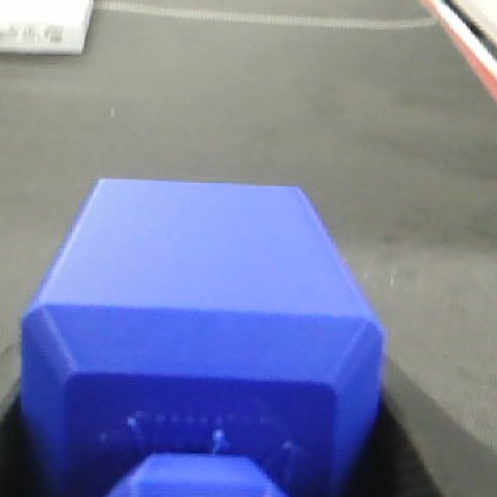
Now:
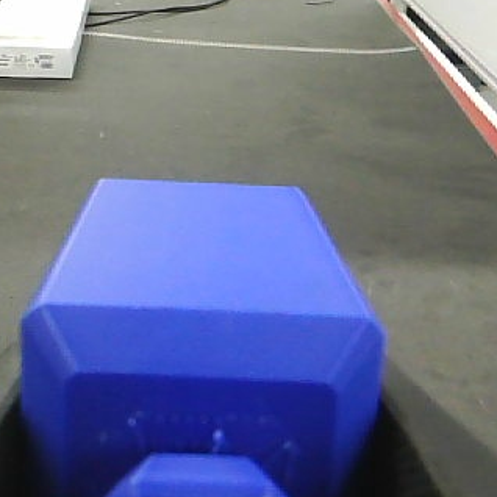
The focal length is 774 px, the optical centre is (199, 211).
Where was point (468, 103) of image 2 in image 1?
[490, 79]
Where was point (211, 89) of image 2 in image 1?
[225, 65]
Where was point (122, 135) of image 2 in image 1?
[134, 113]
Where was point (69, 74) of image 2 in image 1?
[79, 48]
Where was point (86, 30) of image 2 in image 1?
[97, 2]
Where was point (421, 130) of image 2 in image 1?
[443, 109]
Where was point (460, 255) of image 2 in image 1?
[486, 243]
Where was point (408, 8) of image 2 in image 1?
out of view
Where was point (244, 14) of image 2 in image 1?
out of view
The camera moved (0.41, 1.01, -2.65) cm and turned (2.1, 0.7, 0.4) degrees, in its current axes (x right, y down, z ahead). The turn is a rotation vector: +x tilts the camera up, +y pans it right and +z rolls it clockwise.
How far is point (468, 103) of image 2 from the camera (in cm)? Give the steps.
Same point in image 1: (490, 79)
Lens distortion: small
Corrected for the turn = (490, 79) rotated by (-2.1, -0.7, -0.4) degrees = (477, 107)
Parallax in x = 477 - 468 = 9 px, too small to triangulate
Depth by eye: about 105.6 cm
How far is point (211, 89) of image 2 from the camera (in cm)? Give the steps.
Same point in image 1: (225, 65)
Lens distortion: small
Corrected for the turn = (225, 65) rotated by (-2.1, -0.7, -0.4) degrees = (214, 94)
Parallax in y = 94 - 89 = 5 px, too small to triangulate
Depth by eye: about 107.6 cm
